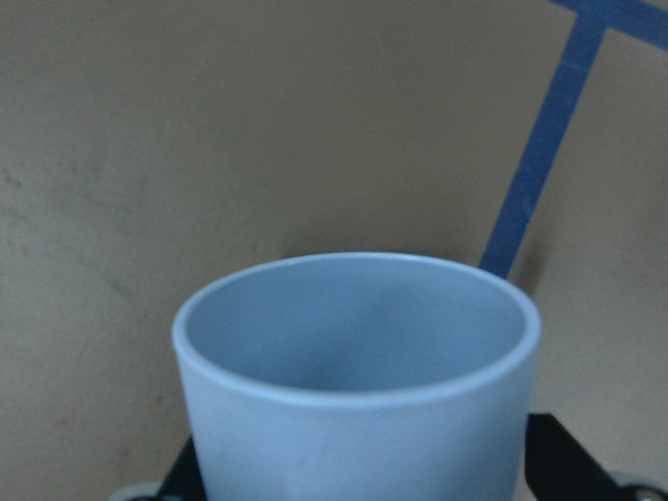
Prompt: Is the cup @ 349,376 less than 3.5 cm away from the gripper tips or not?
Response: Yes

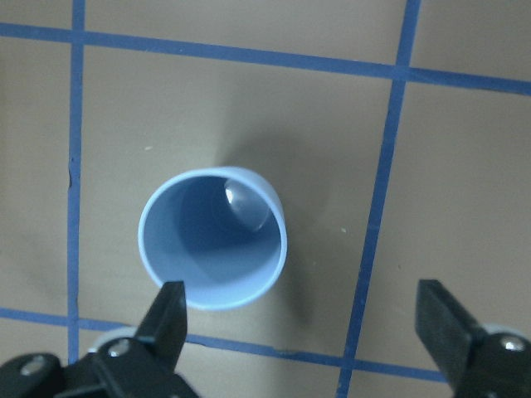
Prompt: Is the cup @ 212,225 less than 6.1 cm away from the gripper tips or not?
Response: No

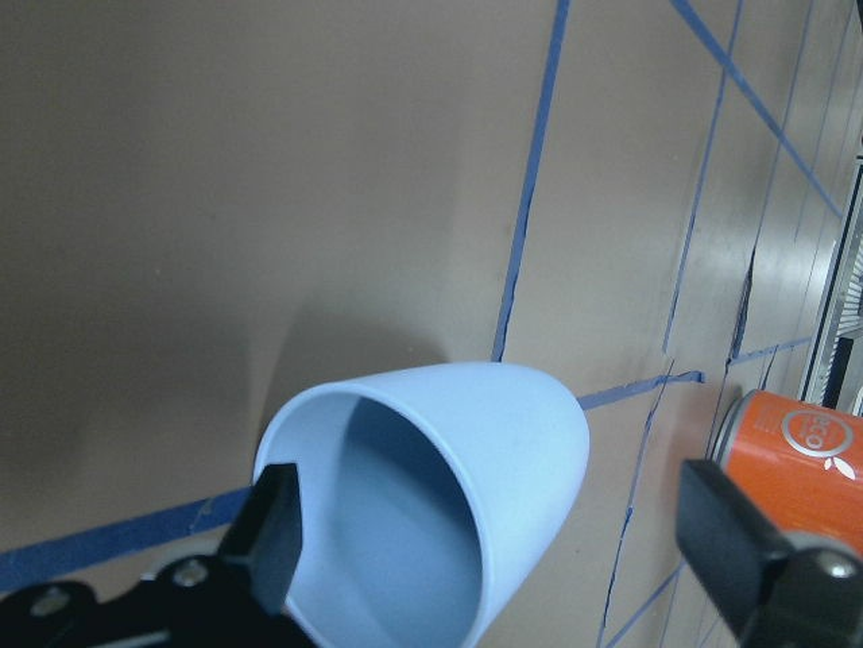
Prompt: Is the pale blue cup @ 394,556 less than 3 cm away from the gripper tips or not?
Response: No

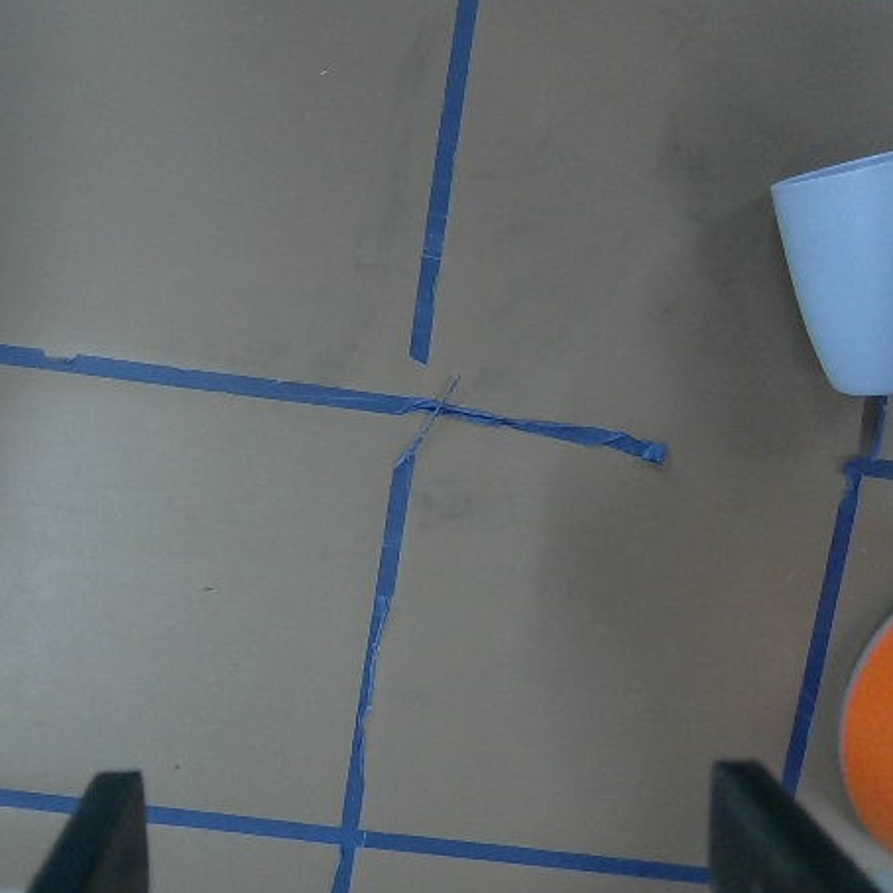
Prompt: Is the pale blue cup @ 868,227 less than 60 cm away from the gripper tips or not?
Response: Yes

